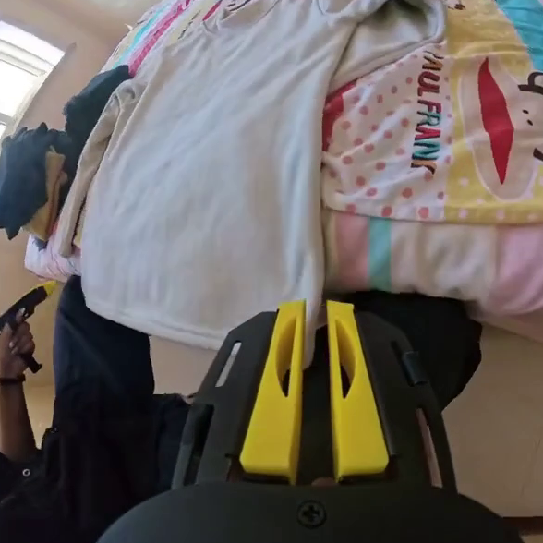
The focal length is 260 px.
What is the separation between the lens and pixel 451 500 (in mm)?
31

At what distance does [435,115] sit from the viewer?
0.19 metres

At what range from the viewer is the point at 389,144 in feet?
0.65

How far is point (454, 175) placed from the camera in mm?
169

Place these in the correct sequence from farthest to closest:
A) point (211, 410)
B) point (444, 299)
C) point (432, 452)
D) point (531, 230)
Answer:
point (444, 299) → point (531, 230) → point (211, 410) → point (432, 452)

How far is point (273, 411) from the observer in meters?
0.07

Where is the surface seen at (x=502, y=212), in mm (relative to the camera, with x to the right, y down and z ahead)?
(176, -55, 148)

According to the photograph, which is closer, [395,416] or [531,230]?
[395,416]

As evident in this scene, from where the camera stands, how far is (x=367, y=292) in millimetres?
235

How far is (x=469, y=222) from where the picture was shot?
0.536ft

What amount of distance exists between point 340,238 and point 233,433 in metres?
0.19

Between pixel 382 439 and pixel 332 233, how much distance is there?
0.606 feet

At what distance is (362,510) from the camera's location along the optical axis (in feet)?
0.11

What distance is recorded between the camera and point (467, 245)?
16.8cm

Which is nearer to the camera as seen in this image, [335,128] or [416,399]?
[416,399]

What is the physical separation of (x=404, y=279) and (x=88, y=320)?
2.019ft

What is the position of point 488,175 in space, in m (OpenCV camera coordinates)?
(0.170, -0.087, 0.156)

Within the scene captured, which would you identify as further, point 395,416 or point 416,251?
point 416,251

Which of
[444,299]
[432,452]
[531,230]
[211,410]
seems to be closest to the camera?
[432,452]

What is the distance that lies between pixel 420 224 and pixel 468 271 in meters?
0.06

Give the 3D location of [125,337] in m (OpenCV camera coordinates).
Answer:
(-0.328, 0.132, 0.517)

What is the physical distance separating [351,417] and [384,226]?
0.17 metres

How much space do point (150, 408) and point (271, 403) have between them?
1.534 ft
